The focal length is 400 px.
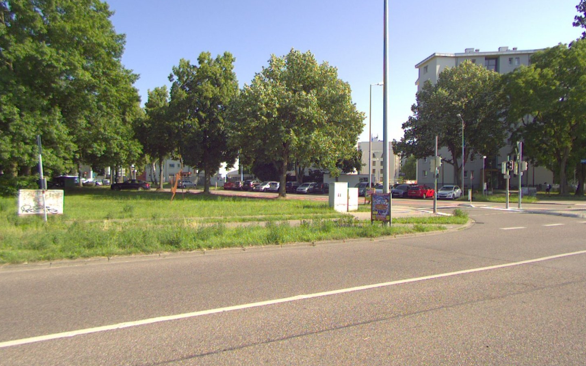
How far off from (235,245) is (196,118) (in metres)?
28.5

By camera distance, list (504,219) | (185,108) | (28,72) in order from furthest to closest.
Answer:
(185,108) → (28,72) → (504,219)

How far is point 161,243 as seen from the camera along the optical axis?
8.68 m

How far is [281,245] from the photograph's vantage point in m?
9.60

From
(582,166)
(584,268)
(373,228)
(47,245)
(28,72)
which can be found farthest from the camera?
(582,166)

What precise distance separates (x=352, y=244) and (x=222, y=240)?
3222 mm

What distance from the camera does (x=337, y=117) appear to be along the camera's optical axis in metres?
34.2

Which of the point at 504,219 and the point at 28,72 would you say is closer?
the point at 504,219

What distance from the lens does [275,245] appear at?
9.68 m

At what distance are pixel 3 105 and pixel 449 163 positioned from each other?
216 feet

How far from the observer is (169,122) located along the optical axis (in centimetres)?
4383

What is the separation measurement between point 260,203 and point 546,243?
592 inches

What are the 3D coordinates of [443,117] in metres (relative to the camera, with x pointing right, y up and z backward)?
(19.63, 8.31, -54.00)

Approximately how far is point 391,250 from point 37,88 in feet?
110

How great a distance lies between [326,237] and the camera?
1078 centimetres

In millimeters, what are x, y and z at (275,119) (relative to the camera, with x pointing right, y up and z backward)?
(-1441, 4915, -31910)

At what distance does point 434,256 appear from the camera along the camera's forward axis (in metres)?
8.59

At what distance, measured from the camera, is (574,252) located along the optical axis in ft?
30.1

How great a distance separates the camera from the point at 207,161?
4018 centimetres

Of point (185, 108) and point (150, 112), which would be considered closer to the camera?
point (185, 108)

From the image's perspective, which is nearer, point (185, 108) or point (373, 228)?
point (373, 228)

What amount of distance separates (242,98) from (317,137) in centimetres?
609

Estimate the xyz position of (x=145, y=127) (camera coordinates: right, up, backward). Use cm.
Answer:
(-1722, 621, -4540)
